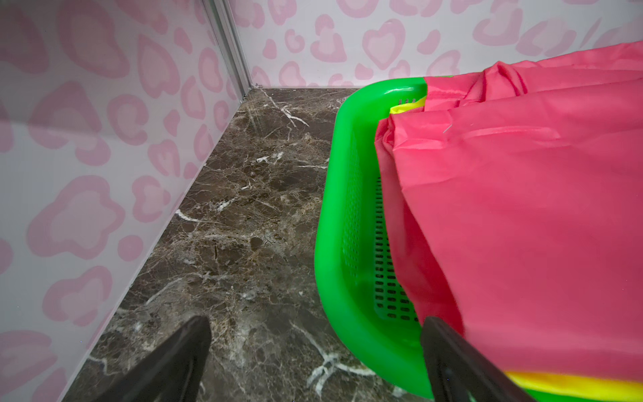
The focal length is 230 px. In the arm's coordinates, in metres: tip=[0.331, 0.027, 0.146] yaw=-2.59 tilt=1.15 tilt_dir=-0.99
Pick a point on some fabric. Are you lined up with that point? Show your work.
Fabric: pixel (512, 168)
Going straight down, the gripper lands at: (326, 362)
Gap right in the image: about 0.140 m
Gap up in the image: about 0.096 m
Image right, in the arm's axes = (cos(yaw), sin(yaw)) = (cos(-2.59), sin(-2.59)) = (-0.852, -0.524)
Image up, in the arm's axes = (-sin(yaw), cos(yaw)) = (0.524, -0.852)
Move = gap right * image right + gap up * image up = 0.140 * (-0.852, -0.524) + 0.096 * (0.524, -0.852) = (-0.069, -0.155) m
Target = tip + move = (0.331, 0.027) + (-0.069, -0.155) = (0.262, -0.128) m
Length of the move = sqrt((-0.069)^2 + (-0.155)^2) = 0.170 m
Lined up (within 0.02 m)? 0.170 >= 0.02, so no
